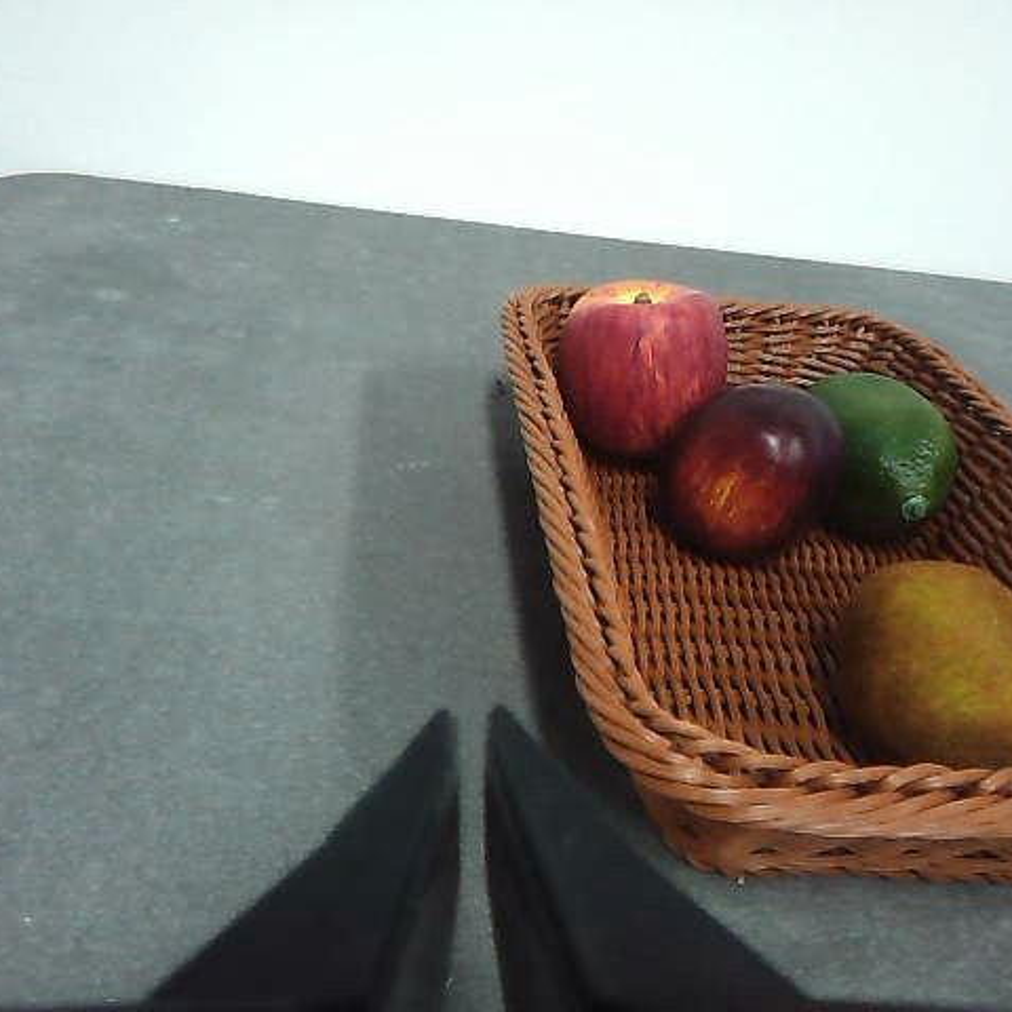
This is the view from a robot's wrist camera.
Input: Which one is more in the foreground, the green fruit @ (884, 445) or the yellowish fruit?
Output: The yellowish fruit.
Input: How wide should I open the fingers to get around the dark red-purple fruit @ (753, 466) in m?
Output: Roughly 0.057 m.
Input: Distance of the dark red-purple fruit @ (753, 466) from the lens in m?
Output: Roughly 0.324 m.
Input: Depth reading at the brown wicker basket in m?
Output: Roughly 0.212 m.
